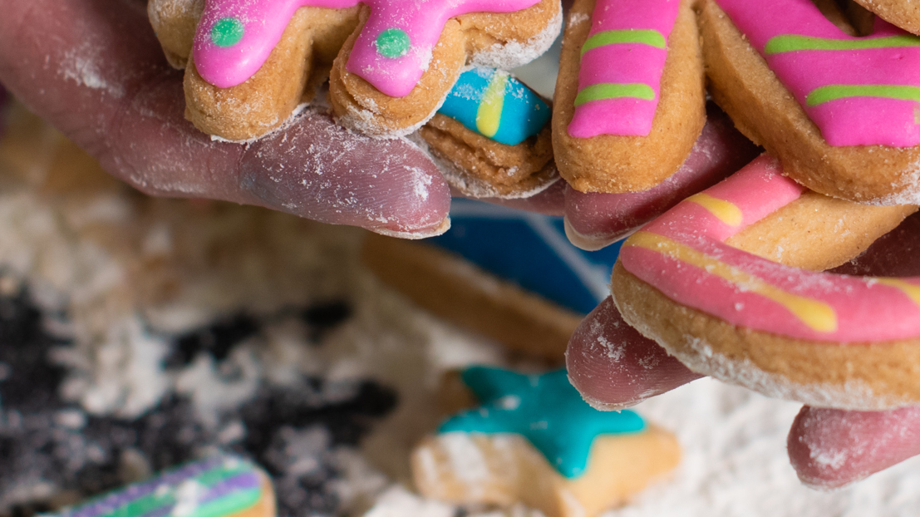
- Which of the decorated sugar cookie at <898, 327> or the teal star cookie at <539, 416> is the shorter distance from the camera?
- The decorated sugar cookie.
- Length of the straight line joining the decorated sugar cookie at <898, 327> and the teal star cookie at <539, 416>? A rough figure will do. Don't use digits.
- Eight centimetres.
